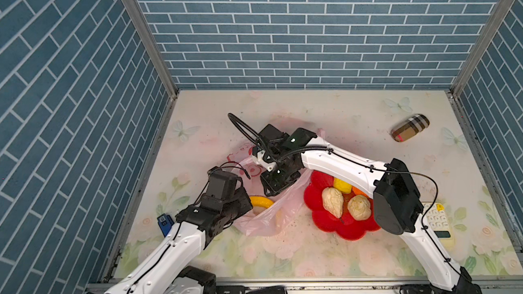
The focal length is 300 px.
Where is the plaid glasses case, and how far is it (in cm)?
(417, 122), 109.2 cm
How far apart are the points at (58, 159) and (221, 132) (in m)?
0.49
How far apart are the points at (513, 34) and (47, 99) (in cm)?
128.3
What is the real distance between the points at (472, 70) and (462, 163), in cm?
39.0
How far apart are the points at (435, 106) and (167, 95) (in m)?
1.11
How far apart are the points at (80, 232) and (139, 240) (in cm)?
15.2
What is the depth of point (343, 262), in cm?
82.1
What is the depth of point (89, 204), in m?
0.79
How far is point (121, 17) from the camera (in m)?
0.93
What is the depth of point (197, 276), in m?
0.66
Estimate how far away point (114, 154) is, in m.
0.89
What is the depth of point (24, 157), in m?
0.60
